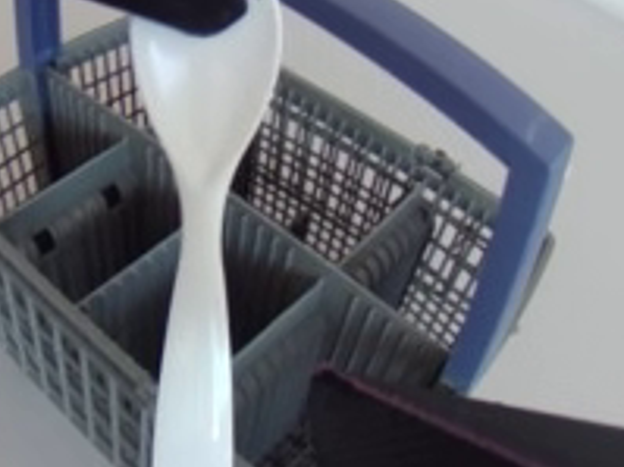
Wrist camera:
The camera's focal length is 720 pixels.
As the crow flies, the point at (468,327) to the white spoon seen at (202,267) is 9.7 cm.
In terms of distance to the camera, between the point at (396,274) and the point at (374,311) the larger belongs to the point at (396,274).
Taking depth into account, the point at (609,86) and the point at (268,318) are 42.8 cm apart.
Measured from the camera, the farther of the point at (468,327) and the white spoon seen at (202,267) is the point at (468,327).
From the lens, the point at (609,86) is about 56.4 cm away.
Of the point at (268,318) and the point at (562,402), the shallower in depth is the point at (268,318).
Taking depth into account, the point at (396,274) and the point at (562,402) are 13.7 cm apart.
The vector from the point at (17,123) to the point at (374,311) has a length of 18.3 cm.
